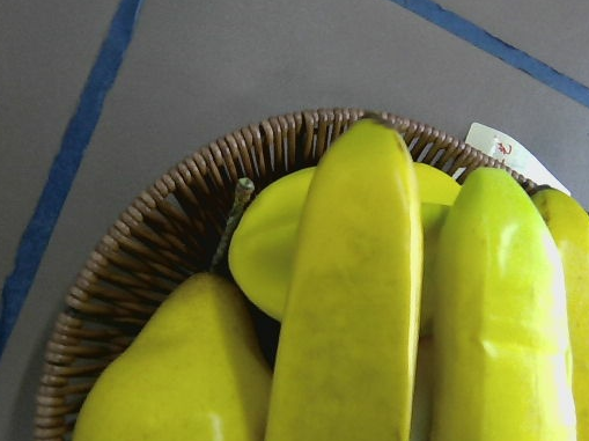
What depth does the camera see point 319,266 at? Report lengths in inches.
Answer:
5.5 inches.
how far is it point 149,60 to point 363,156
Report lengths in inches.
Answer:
5.0 inches.
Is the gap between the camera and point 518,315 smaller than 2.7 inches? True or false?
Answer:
False.
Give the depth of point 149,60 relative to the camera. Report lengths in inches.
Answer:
9.0 inches.
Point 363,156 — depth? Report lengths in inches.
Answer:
5.7 inches.
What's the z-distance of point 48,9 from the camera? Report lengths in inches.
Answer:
8.5 inches.
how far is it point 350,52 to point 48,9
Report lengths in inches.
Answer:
5.2 inches.
